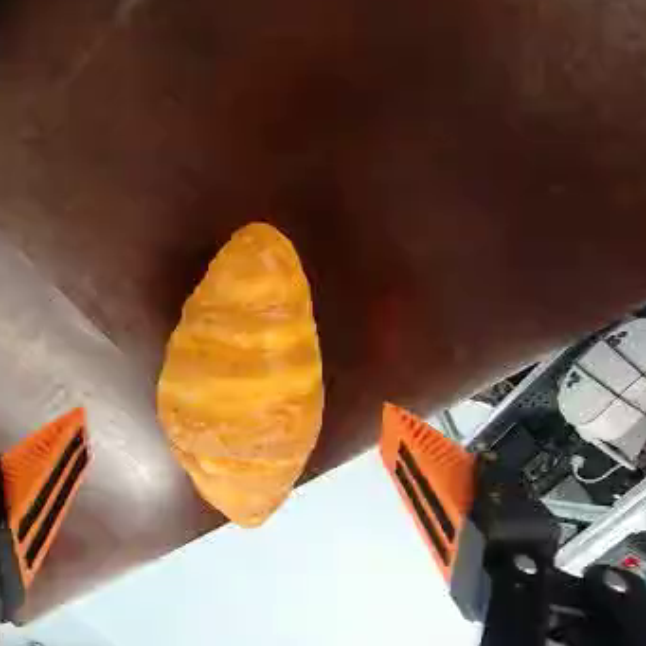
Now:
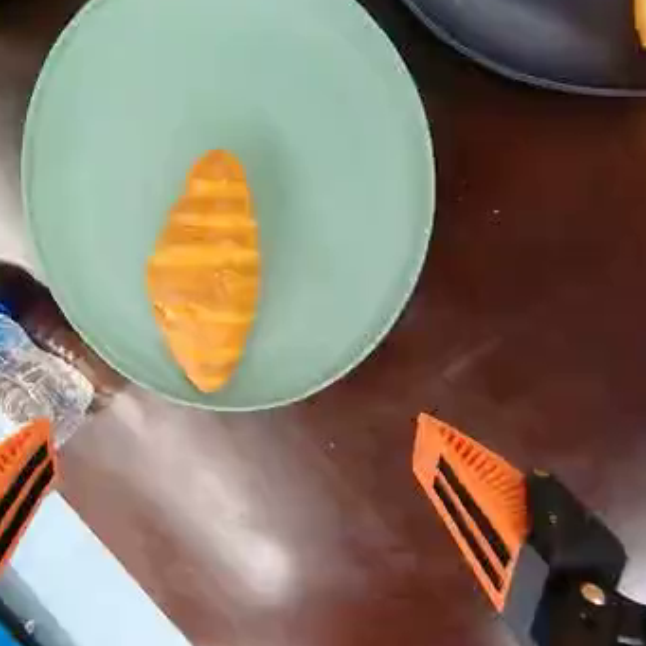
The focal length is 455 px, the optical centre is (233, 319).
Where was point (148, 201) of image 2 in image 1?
out of view
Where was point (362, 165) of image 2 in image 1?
out of view
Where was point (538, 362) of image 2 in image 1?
out of view
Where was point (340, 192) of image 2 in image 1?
out of view
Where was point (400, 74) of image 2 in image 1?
out of view
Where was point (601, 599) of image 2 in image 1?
on the gripper
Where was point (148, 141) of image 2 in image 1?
out of view
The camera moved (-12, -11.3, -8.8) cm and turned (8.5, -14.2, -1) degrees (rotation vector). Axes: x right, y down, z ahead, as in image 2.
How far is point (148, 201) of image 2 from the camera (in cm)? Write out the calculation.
Same point in image 1: out of view, so can't triangulate
Estimated depth ≈ 29.0 cm
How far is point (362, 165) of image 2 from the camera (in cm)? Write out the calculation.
Same point in image 1: out of view, so can't triangulate
Estimated depth ≈ 23.8 cm
